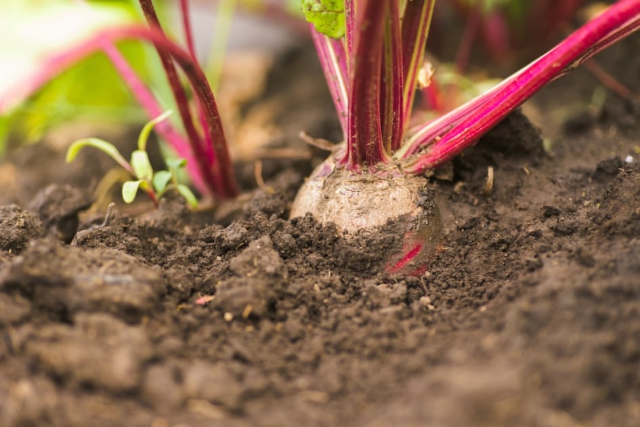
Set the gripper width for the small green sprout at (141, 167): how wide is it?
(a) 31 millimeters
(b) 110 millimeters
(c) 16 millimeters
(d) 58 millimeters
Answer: (d) 58 millimeters
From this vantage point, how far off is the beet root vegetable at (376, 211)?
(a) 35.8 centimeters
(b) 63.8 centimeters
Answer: (a) 35.8 centimeters
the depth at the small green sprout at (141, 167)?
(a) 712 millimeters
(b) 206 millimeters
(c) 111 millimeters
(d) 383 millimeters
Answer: (d) 383 millimeters
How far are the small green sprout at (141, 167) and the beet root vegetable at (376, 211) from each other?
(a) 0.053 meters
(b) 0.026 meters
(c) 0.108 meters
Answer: (c) 0.108 meters
